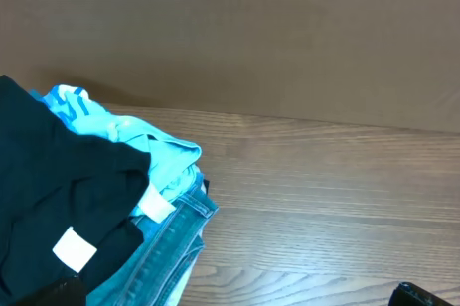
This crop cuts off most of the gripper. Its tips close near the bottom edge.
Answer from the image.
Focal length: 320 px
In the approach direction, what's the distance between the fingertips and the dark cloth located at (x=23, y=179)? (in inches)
8.1 in

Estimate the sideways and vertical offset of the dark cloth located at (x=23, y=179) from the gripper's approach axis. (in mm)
208 mm left, 63 mm down

